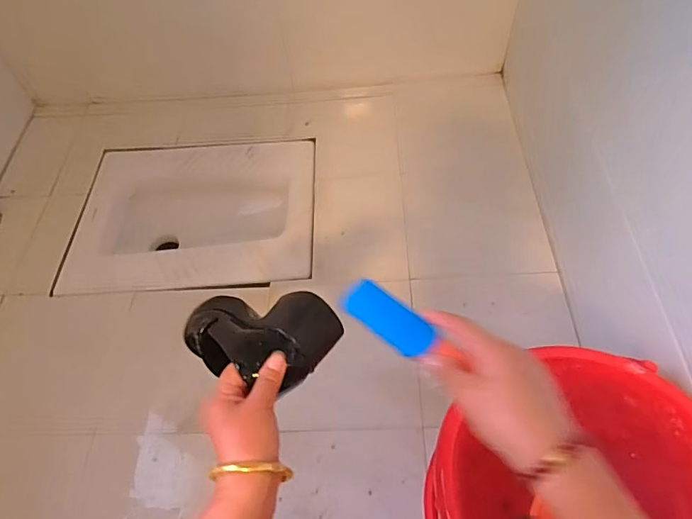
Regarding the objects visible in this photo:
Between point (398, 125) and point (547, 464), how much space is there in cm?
107.1

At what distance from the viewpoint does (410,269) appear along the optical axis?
101.1cm

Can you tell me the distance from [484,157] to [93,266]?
3.210ft

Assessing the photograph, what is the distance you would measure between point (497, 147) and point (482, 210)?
0.209m

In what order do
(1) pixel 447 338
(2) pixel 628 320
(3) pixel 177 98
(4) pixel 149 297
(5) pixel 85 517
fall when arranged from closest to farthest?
(1) pixel 447 338 < (2) pixel 628 320 < (5) pixel 85 517 < (4) pixel 149 297 < (3) pixel 177 98

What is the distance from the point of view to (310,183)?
3.843 feet

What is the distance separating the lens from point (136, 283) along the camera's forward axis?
1.052 metres

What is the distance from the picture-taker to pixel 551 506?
288mm

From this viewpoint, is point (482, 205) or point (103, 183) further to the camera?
point (103, 183)

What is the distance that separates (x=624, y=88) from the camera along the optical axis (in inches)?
28.11

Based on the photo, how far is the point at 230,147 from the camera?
4.175 ft

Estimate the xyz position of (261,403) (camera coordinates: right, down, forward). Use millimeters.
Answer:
(-70, 119, 385)

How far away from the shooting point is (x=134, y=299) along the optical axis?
100.9 cm

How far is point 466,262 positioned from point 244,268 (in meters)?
0.489

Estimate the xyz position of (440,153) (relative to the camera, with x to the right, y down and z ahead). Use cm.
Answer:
(24.3, -27.2, 119.3)

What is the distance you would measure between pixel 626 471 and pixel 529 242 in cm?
55.8

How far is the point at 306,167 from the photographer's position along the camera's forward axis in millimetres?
1205

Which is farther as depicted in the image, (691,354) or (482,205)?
(482,205)

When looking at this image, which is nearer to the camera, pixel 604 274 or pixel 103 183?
pixel 604 274

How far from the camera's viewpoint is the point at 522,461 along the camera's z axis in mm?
299

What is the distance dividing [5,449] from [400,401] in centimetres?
74.1

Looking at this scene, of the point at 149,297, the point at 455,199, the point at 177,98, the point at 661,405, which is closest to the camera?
the point at 661,405

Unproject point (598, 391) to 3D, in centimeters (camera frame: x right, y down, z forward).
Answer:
(30.1, 15.7, 55.5)
